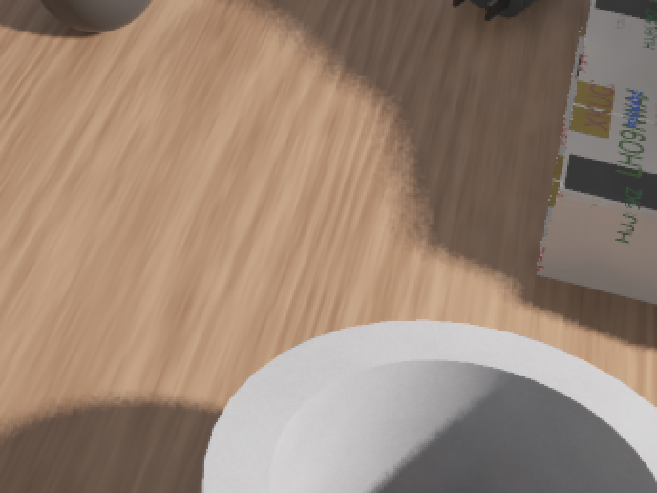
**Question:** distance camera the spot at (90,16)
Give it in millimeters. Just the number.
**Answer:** 491

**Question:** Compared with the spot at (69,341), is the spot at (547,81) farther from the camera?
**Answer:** Yes

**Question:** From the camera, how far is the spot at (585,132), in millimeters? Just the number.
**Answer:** 452

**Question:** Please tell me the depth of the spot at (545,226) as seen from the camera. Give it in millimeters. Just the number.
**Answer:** 460

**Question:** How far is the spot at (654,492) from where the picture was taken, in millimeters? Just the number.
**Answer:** 318

